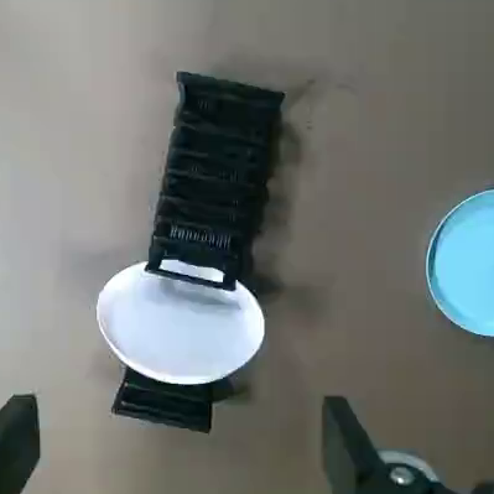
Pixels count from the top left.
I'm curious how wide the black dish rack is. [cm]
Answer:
13.0
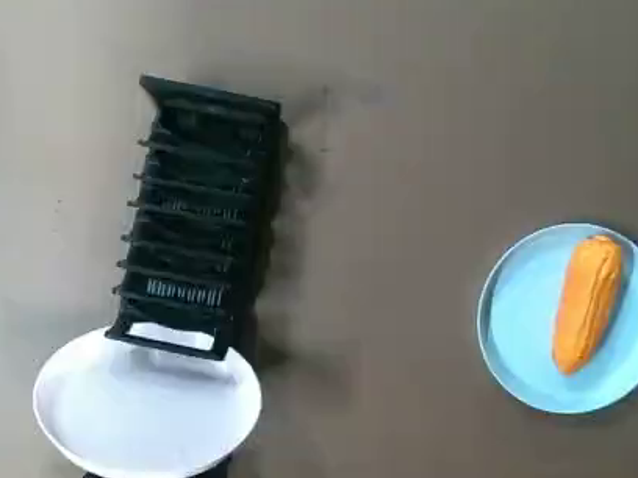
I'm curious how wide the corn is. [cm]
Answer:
5.1
